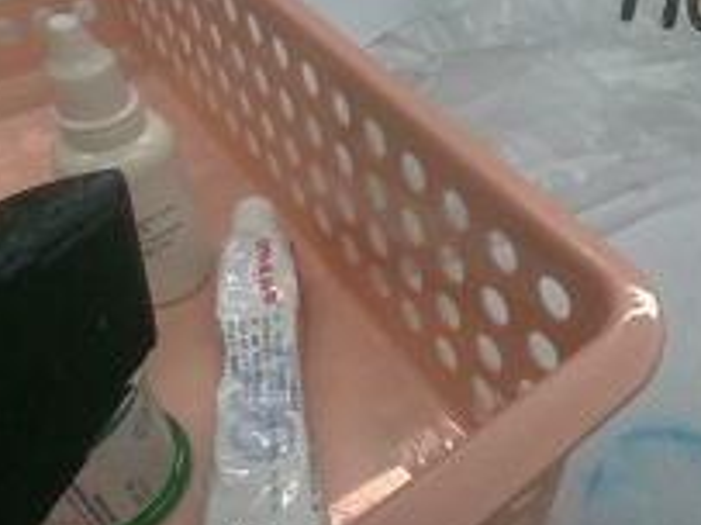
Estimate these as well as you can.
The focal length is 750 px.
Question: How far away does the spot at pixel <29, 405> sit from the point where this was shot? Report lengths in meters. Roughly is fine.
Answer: 0.07 m

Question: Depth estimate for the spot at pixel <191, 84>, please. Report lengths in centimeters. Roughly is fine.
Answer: 28 cm

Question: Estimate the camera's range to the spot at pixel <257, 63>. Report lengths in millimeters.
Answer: 217 mm

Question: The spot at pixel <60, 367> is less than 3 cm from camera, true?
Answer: no

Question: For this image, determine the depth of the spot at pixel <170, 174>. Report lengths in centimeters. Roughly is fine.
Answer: 21 cm

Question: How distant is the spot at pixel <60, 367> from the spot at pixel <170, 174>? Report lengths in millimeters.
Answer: 140 mm

